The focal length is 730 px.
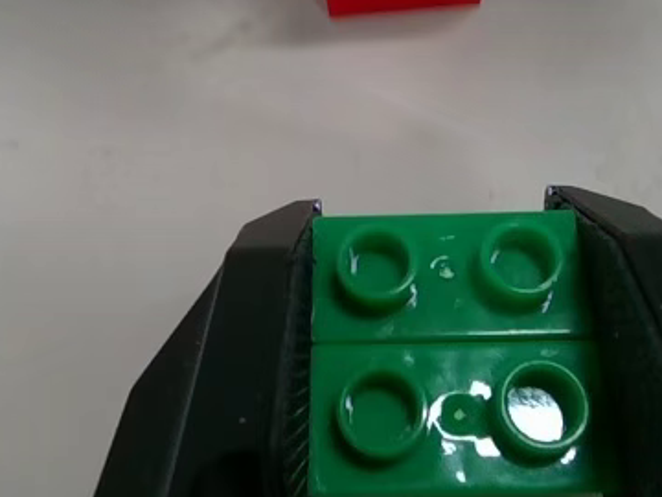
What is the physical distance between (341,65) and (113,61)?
0.046 meters

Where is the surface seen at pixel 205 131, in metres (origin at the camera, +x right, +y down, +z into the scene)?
(-0.023, -0.022, 0.137)

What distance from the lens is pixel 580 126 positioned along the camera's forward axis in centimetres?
12.8

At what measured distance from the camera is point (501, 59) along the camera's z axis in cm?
13.6

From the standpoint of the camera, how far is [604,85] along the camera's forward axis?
131mm

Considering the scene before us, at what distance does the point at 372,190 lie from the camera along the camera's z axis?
12.8 centimetres

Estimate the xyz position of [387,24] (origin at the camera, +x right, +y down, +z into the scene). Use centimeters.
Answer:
(1.1, -4.5, 14.2)

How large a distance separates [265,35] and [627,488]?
0.106 meters

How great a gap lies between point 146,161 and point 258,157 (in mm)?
21

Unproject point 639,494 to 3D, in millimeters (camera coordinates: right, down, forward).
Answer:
(30, 24, 72)

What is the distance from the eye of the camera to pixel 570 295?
0.281 ft

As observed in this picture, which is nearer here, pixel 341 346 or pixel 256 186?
pixel 341 346

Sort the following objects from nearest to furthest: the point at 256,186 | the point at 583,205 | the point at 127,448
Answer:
1. the point at 127,448
2. the point at 583,205
3. the point at 256,186

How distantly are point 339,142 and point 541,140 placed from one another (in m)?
0.037

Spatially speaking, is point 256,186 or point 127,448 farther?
point 256,186

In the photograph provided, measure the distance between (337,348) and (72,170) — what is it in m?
0.074

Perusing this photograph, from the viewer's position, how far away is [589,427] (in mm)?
78

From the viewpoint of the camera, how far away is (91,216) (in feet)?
0.433

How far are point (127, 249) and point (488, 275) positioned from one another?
69 millimetres

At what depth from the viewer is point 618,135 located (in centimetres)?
12.6

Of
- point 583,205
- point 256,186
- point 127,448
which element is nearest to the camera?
point 127,448

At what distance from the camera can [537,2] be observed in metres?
0.139
